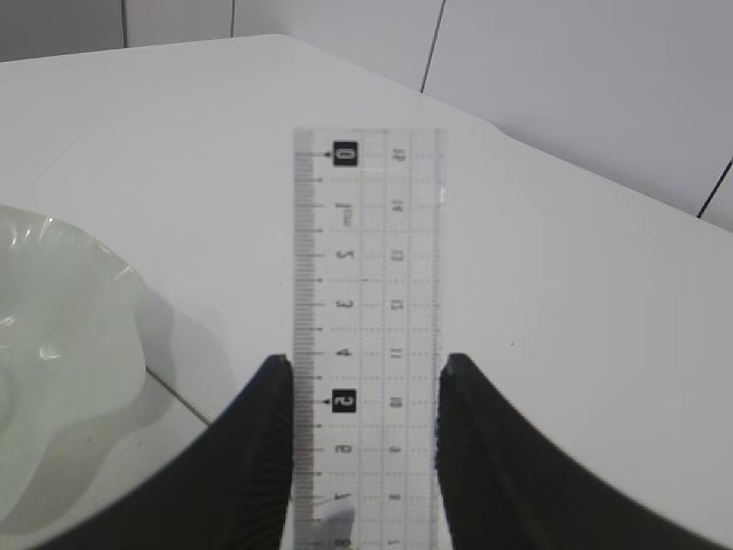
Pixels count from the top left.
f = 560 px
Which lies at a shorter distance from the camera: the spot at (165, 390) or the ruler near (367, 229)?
The ruler near (367, 229).
